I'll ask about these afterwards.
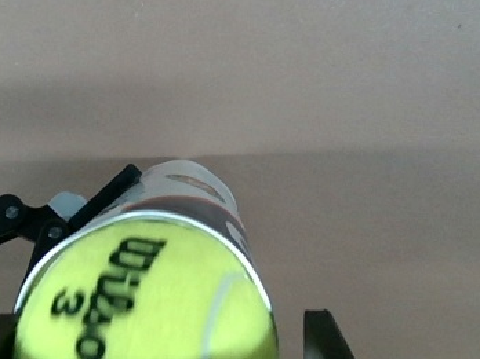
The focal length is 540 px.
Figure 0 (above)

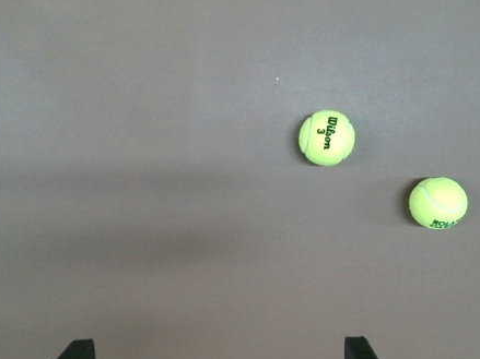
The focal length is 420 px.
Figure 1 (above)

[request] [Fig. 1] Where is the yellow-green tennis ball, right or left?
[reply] right
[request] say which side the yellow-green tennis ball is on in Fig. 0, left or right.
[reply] left
